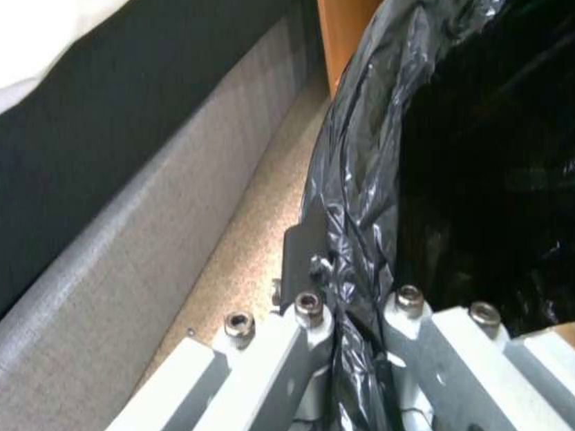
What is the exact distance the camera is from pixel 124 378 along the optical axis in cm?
47.2

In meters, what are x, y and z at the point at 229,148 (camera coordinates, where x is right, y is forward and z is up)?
(-0.102, 0.597, 0.088)

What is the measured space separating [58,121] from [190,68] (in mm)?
178

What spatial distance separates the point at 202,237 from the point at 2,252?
0.277 m

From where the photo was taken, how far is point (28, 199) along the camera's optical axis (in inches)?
13.30

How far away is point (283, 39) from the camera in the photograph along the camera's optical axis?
2.331 feet

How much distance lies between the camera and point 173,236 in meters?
0.505

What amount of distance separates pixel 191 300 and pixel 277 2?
41.4 centimetres

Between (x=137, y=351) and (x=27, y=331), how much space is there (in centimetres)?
15.8

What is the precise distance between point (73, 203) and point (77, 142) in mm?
53

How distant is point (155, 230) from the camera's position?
47.0 centimetres

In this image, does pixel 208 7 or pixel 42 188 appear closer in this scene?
pixel 42 188

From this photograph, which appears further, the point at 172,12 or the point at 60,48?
the point at 172,12

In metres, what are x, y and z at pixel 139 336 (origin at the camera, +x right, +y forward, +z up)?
(-0.213, 0.482, -0.130)

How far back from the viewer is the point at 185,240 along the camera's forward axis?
0.532 meters

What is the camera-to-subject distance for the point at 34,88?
31.5 centimetres

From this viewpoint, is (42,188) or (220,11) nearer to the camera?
(42,188)

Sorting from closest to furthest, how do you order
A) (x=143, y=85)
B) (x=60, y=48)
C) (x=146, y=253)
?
1. (x=60, y=48)
2. (x=143, y=85)
3. (x=146, y=253)

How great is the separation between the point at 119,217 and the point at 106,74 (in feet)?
0.417

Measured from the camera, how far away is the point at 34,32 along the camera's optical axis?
0.979ft

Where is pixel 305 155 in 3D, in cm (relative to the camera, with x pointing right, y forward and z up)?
(3.8, 70.1, 9.3)

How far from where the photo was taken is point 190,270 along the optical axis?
1.828ft

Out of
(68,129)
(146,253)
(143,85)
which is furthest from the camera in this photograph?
(146,253)
